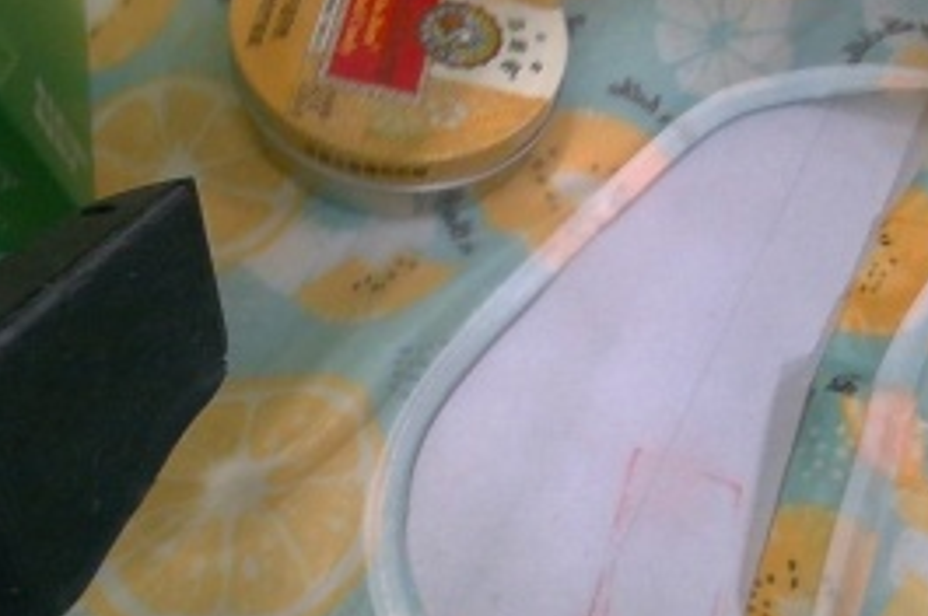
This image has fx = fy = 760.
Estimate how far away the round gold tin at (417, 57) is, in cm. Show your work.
Real span ~ 6.8 cm
Endpoints: (232, 57), (565, 57)
Apparent span = 565 - 232 = 333 px
Depth = focal length * real span / apparent span = 760 * 6.8 / 333 = 15.5 cm
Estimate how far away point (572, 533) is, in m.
0.144
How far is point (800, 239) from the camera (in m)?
0.184
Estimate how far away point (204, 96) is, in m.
0.165
